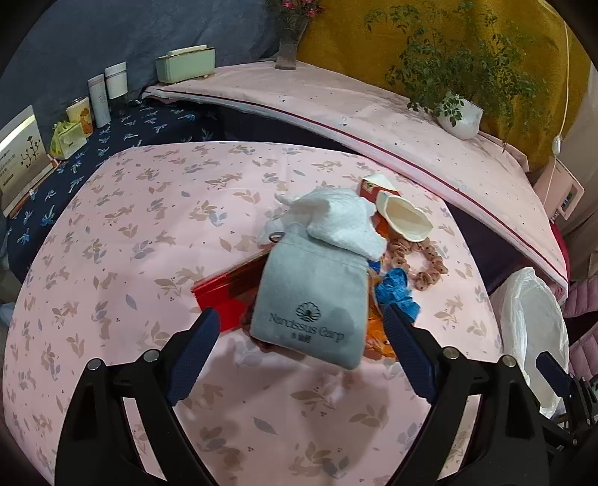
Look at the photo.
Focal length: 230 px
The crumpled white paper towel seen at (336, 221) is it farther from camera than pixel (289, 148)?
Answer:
No.
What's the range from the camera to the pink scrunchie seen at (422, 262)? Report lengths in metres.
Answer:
Its depth is about 0.251 metres.
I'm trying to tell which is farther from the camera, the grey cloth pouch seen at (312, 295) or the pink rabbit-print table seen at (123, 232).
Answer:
That would be the pink rabbit-print table.
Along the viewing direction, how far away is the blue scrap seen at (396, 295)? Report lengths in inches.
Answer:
That's 6.1 inches.
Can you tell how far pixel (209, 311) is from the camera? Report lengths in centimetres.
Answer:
About 10.1 centimetres from the camera.
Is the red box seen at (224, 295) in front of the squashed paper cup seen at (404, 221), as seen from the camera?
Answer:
Yes.
